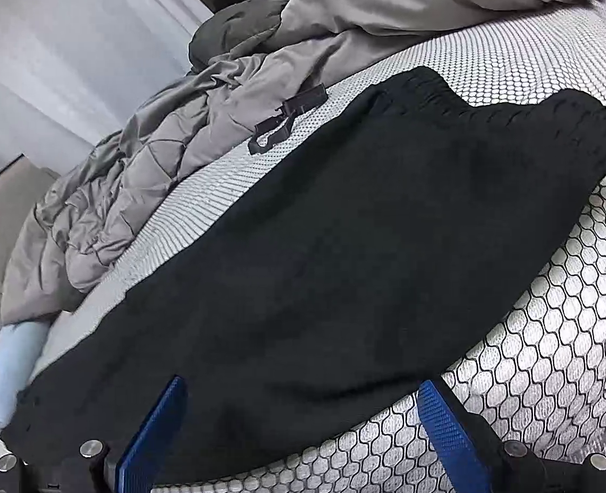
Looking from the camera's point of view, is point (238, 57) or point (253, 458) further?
point (238, 57)

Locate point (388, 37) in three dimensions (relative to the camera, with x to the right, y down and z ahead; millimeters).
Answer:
(144, -364, 477)

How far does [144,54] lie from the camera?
4.648ft

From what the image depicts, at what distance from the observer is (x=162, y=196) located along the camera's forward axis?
0.73m

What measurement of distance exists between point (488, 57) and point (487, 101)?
0.12m

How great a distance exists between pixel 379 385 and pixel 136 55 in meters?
1.92

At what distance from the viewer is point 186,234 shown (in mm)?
461

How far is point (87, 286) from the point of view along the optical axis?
0.69 meters

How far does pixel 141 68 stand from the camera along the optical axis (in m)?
1.47

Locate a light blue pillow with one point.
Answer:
(8, 370)

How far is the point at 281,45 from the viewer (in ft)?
1.96

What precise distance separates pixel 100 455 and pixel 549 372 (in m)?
0.15

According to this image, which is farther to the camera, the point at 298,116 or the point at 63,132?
the point at 63,132

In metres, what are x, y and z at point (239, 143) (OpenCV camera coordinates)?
(-0.124, -0.206, 0.633)

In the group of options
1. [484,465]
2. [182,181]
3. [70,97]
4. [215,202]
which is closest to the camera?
[484,465]

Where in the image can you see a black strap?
[286,118]

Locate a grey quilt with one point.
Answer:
(232,83)

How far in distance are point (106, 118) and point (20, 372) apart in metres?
1.49

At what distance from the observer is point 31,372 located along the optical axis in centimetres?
70.0

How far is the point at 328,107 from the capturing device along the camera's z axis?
1.509 ft
